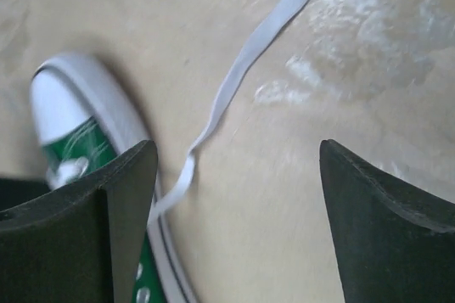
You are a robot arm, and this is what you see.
Operator: Measure the sideways offset of the shoe at pixel column 87, row 122 from the jaws. Give it in mm. Reply in plain English.
Robot: To be in line with the shoe at pixel column 87, row 122, the fingertips should slide 98 mm to the left.
Operator: How much more must the gripper move forward for its fingers to be level with the shoe at pixel column 87, row 122 (mm)? Reply in plain English.
Robot: Along the gripper's pointing direction, the shoe at pixel column 87, row 122 lies ahead of the fingertips by 61 mm.
